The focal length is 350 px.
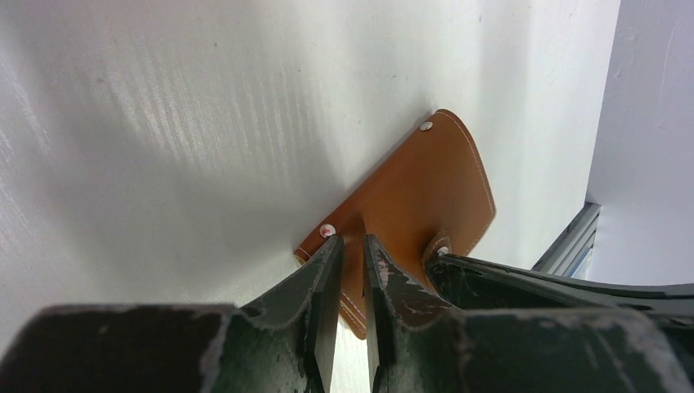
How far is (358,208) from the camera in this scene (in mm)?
149

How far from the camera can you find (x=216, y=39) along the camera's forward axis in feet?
0.32

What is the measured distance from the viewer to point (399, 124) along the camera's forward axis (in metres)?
0.16

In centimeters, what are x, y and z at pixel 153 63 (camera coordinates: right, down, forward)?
(-5.1, -3.4, 9.0)

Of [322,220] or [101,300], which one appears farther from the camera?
[322,220]

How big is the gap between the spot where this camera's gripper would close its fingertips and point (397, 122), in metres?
0.06

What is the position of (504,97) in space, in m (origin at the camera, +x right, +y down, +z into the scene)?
(0.098, -0.064, 0.226)

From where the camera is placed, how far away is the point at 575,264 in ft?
1.56

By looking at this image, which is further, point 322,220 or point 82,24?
point 322,220

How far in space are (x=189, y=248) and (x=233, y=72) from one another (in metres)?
0.06

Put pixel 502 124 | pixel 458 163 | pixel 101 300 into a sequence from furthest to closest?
pixel 502 124 > pixel 458 163 > pixel 101 300

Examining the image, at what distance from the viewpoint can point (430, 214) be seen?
172 mm

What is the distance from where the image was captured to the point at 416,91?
165 millimetres

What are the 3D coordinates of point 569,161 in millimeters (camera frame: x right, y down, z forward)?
(223, -37, 362)

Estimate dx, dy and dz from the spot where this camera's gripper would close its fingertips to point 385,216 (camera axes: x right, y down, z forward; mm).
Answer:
(16, -10, 7)

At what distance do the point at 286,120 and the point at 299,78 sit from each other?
0.01m

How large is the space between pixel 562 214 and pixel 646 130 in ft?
0.58

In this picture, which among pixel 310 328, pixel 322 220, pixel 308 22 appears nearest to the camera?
pixel 310 328

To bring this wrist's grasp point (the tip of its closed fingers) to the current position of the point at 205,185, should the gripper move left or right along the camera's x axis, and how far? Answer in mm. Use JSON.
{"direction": "left", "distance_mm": 43}

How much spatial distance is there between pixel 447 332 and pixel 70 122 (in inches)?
3.69

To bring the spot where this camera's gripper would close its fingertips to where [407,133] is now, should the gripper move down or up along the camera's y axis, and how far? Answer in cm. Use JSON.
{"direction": "up", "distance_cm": 4.9}

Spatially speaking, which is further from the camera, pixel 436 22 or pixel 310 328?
pixel 436 22

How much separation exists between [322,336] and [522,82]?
0.22 metres

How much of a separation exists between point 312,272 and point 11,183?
2.85 inches

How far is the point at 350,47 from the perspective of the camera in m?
0.13

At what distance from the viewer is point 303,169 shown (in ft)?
0.43

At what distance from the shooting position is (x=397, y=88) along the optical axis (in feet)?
0.51
